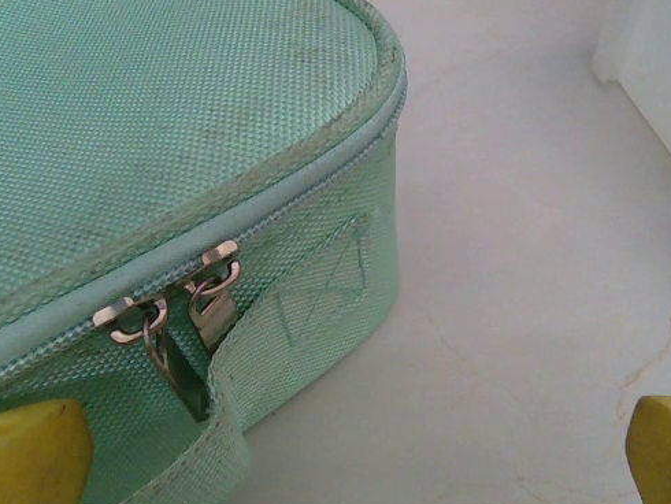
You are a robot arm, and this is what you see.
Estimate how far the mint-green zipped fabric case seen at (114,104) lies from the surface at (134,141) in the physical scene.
I'd say 1.7 centimeters.
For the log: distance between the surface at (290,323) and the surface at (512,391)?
7.5 centimeters
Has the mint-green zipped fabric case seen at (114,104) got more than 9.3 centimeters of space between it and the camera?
yes
